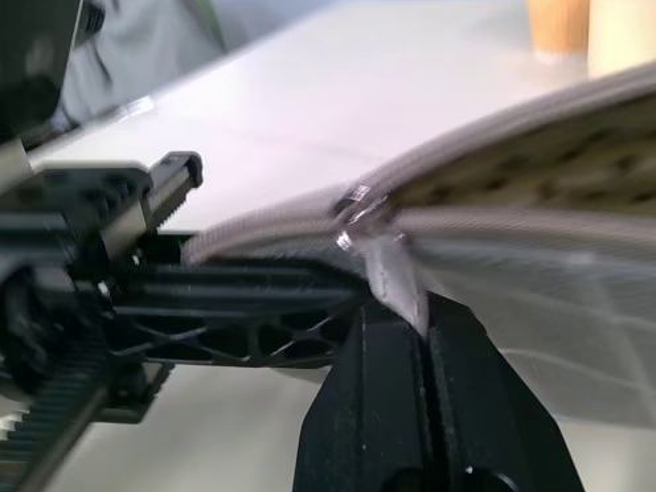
The range from the camera to the point at <37, 304> is 0.117 m.
Along the optical axis, the point at <74, 359> is offset behind the point at <470, 398> by 0.057 m.
In camera coordinates, the point at <291, 294> has a depth of 0.104 m.
The distance between the lens and the point at <162, 209> is 0.144 m.
The distance from the camera to the point at <553, 314> is 0.088 m.
From the lens, the point at <135, 259> is about 0.129 m away.
The distance separating the point at <553, 314> and the point at <470, 398> is roughly 0.034 m.
